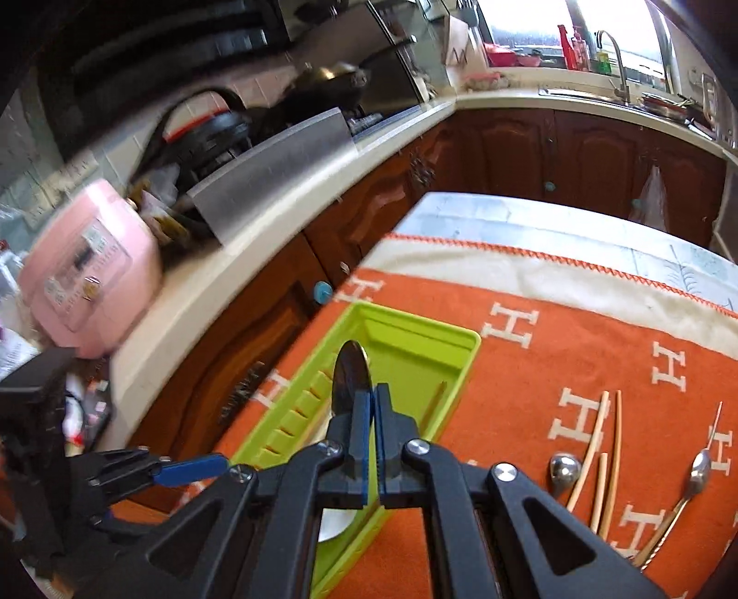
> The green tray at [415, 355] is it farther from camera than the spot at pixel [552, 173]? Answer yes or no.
No
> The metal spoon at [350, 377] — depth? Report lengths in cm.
Around 13.5 cm
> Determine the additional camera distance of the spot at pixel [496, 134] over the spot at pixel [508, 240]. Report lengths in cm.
Around 44.8 cm
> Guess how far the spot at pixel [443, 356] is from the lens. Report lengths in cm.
Around 22.5 cm
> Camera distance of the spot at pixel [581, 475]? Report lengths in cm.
Around 12.9 cm
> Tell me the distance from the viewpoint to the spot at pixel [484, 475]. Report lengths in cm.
Around 7.0 cm
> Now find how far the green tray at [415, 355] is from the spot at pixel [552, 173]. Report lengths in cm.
Around 95.5 cm
